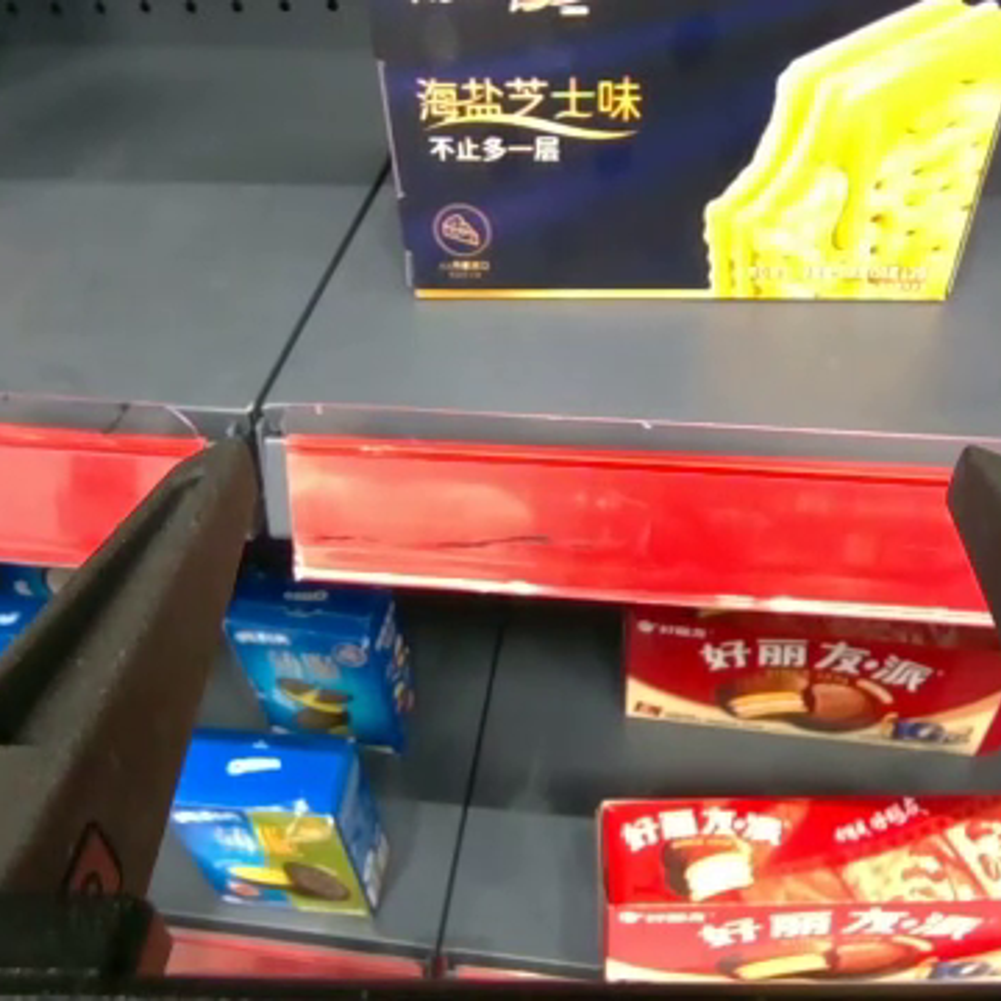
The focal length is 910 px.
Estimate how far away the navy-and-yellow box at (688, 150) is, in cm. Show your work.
Physical size ~ 18.6 cm
Opposite edges: (393, 150), (991, 150)
Apparent size = 991 - 393 = 598 px
Distance from the camera = focal length * physical size / apparent size = 910 * 18.6 / 598 = 28.3 cm
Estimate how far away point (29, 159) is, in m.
0.378
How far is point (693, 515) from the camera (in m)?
0.256
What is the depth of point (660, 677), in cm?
62.2
